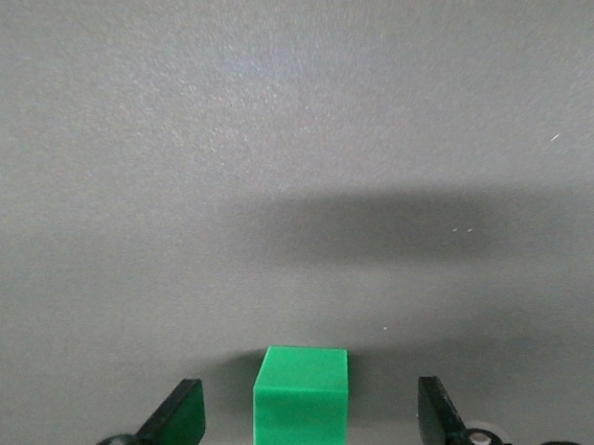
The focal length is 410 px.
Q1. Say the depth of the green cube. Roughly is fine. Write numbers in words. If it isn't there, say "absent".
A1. Fifteen centimetres

